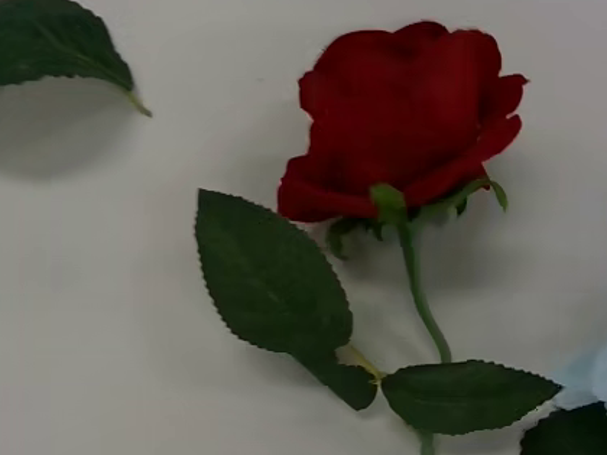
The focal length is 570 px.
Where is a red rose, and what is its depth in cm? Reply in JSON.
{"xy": [427, 111], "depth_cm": 17.7}
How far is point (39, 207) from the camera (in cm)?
24.3
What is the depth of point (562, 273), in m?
0.238
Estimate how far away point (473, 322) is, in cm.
23.5
